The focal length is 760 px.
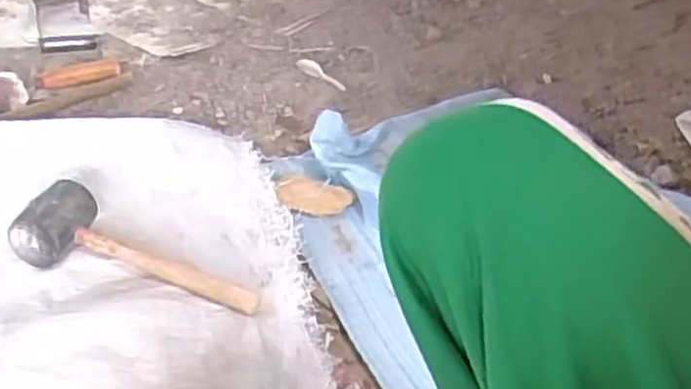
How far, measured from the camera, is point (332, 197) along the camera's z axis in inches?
38.33

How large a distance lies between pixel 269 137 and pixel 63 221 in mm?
347

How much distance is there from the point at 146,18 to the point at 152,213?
529mm

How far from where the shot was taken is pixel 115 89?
1103 mm

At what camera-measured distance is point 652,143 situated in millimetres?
1169

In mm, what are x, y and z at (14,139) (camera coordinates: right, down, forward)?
(-420, -69, 931)

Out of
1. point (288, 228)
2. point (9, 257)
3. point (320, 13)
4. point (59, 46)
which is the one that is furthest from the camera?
point (320, 13)

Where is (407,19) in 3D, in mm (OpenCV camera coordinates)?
(113, -329, 1419)

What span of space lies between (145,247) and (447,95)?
58.1cm

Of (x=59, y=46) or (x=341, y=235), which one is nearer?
(x=341, y=235)

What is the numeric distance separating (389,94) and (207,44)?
0.323 metres

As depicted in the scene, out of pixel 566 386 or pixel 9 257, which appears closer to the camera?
pixel 566 386

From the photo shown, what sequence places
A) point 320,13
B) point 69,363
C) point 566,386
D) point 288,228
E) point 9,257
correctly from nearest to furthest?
point 566,386 < point 69,363 < point 9,257 < point 288,228 < point 320,13

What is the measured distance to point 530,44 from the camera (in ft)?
4.583

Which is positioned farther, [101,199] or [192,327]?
[101,199]

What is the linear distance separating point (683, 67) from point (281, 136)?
755 millimetres

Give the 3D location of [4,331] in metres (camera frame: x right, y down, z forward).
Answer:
(-0.346, 0.139, 0.757)

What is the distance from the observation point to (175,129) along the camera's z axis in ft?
3.284

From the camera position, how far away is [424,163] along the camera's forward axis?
40.4 cm

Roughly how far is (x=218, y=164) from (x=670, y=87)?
80.3 cm

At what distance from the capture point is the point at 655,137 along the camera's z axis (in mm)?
1182

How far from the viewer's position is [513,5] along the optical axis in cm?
153.7

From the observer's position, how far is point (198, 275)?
2.774 ft
